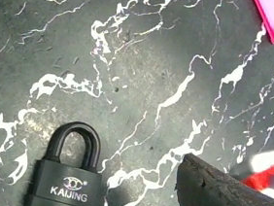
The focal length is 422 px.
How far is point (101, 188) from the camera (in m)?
0.378
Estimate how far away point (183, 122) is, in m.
0.404
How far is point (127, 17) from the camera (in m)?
0.399
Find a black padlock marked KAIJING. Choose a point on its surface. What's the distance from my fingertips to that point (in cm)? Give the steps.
Where the fingertips would meet: at (69, 162), depth ≈ 14.9 cm
Black padlock marked KAIJING: at (66, 183), depth ≈ 34.4 cm
Forward = object depth − fingertip depth = 34.4 − 14.9 = 19.5 cm
Right of the fingertips ≈ -0.5 cm
Down from the fingertips ≈ 4.0 cm
Distance = √(forward² + right² + down²) = √(19.5² + (-0.5)² + 4.0²) = 19.9 cm
